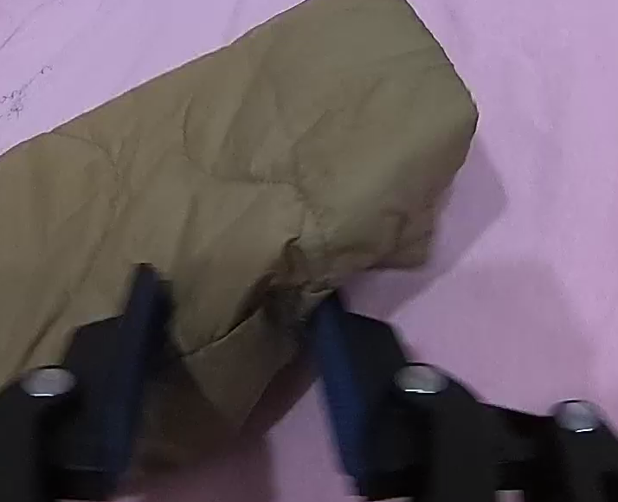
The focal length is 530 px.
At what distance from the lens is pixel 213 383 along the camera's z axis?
4.36 inches

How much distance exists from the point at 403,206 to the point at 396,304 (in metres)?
0.03

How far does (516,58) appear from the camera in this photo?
149 millimetres

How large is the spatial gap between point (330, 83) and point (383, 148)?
2.6 cm

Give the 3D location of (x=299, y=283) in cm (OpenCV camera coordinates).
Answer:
(-0.2, 0.7, 10.9)

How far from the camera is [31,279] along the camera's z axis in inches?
5.94

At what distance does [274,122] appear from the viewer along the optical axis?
0.13m

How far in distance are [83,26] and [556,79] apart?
0.677 ft

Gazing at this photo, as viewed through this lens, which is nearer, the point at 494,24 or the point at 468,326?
the point at 468,326

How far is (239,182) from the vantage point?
124mm

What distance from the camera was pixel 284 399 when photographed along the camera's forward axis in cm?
12.6

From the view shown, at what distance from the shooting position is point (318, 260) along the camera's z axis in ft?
0.35

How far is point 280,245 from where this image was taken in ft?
0.35

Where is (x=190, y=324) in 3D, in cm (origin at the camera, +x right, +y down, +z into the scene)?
(-2.4, 1.6, 10.9)

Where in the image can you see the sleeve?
(141, 207)

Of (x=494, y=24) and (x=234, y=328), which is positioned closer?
(x=234, y=328)

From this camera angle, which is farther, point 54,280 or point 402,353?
point 54,280

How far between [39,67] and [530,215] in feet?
0.71
